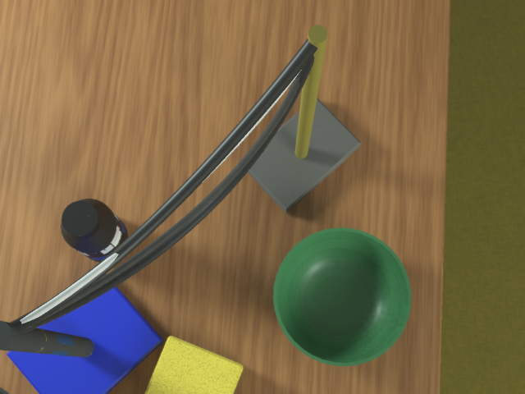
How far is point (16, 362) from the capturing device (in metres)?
0.745

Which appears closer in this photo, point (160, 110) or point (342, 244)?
point (342, 244)

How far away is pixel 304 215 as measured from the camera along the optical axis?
30.96 inches

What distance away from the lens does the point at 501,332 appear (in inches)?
61.47

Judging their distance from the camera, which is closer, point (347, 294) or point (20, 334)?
point (20, 334)

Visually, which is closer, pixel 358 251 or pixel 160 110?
pixel 358 251

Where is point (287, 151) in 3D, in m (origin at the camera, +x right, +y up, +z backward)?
(0.024, 0.043, -0.784)

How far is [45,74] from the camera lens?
0.818 m

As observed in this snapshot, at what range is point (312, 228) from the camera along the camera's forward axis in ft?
2.571

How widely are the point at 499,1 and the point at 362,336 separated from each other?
1.156 metres

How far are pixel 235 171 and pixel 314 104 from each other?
0.079 meters

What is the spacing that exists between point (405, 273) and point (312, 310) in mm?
96

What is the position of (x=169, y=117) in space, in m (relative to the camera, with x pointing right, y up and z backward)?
(-0.091, 0.077, -0.808)

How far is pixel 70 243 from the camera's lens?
2.326 ft

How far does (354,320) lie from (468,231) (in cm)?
89.9

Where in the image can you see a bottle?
(92, 228)

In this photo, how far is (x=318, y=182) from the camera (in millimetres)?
780

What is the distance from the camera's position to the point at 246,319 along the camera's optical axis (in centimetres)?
76.6
